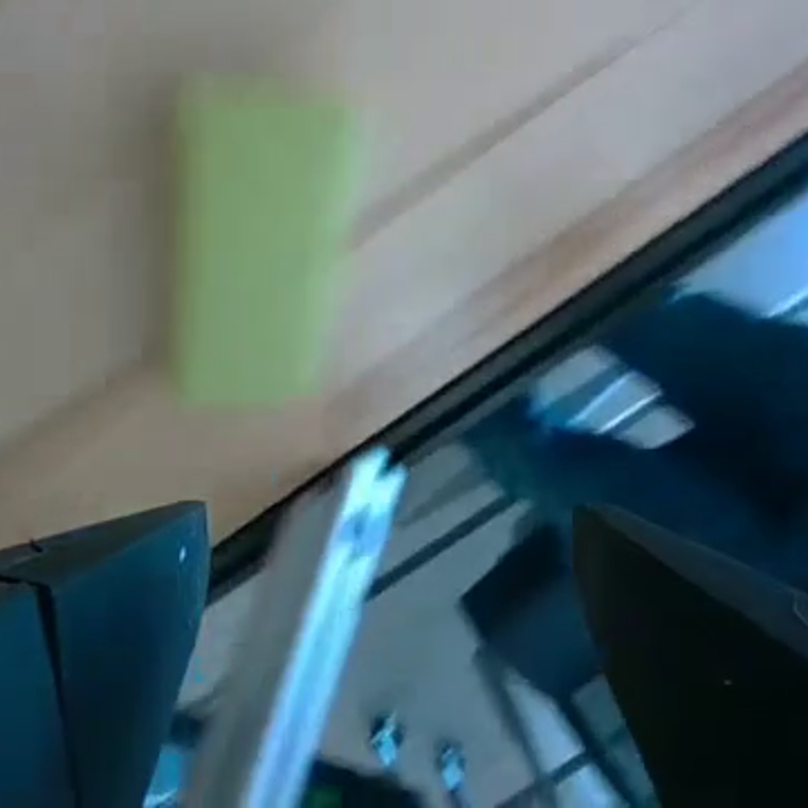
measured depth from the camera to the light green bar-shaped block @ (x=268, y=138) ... 13.7 centimetres
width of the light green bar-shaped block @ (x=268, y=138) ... 3.6 centimetres
